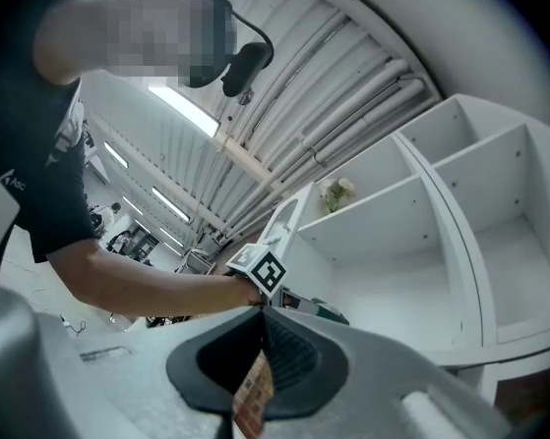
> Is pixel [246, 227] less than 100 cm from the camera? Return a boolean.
False
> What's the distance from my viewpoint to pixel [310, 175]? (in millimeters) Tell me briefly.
Seen from the camera, pixel [310, 175] lies at a depth of 1437 mm.
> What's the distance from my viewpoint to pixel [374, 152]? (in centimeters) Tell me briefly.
Along the camera's viewing axis, pixel [374, 152] is 51.3 cm out.
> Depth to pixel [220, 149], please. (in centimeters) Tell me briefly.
Pixel [220, 149] has a depth from the camera of 176.0 cm.
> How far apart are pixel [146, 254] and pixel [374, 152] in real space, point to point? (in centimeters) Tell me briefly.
From pixel [146, 254] to pixel [374, 152] it is 683.1 cm.
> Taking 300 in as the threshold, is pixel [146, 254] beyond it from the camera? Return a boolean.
False
